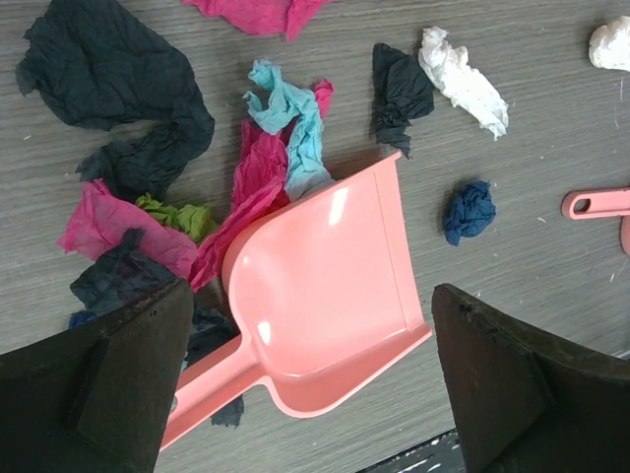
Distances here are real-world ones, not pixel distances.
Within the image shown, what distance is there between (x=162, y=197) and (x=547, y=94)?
0.867 feet

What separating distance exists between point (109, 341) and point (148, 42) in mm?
149

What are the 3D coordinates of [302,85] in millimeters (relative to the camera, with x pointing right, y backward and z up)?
(-7, -230, 81)

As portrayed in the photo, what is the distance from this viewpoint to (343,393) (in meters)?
0.28

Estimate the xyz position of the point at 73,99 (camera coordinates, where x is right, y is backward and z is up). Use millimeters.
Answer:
(-108, -189, 61)

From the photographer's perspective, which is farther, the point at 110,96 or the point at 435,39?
the point at 435,39

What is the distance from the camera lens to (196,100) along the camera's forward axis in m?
0.19

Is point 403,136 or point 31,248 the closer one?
point 31,248

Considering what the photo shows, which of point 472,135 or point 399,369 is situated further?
point 399,369

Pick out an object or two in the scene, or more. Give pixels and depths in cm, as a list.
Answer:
- pink plastic dustpan [324, 286]: 27.2 cm

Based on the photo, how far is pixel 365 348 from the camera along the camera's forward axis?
0.30 meters

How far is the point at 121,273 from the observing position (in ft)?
0.62

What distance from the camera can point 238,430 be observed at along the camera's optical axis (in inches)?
11.22

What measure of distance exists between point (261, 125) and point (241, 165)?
0.90 inches

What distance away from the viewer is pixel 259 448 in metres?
0.30

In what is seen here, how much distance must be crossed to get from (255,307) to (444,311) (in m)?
0.14

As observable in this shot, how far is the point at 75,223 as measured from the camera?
18.9 cm

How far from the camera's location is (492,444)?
9.6 cm
